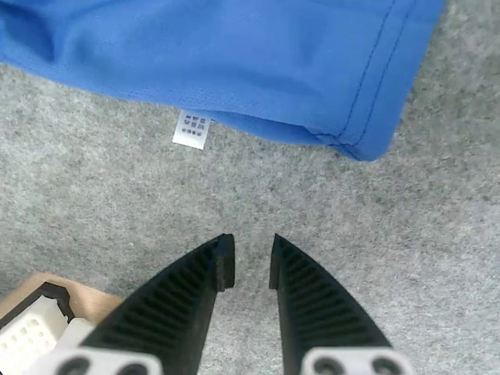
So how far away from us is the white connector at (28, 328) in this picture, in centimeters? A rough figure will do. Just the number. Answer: 22
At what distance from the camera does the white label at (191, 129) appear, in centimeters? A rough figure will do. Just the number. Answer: 15
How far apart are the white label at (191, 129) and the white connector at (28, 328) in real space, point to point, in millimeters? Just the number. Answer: 173
